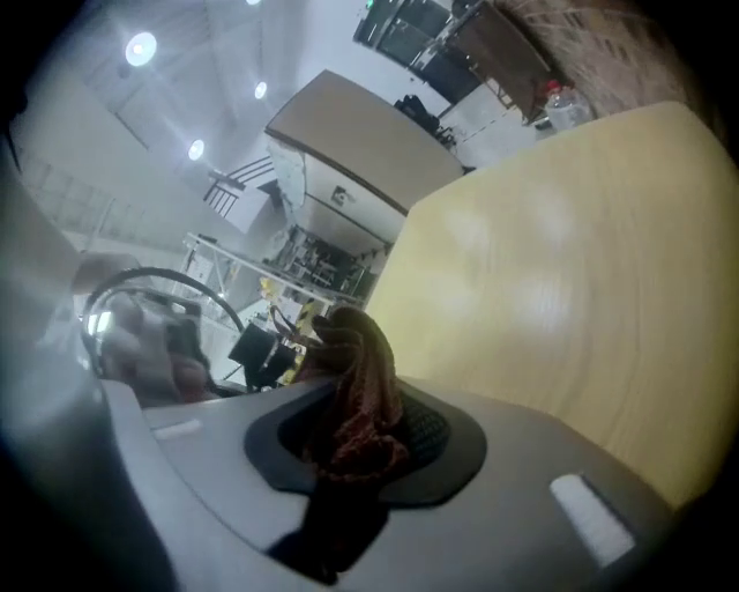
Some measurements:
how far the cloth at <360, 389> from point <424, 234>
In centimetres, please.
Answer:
roughly 34.1 centimetres
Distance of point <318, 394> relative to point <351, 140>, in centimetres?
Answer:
About 170.5 centimetres.
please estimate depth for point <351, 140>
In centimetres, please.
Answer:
Around 118.9 centimetres.
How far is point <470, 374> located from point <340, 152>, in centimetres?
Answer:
I'd say 162.8 centimetres.
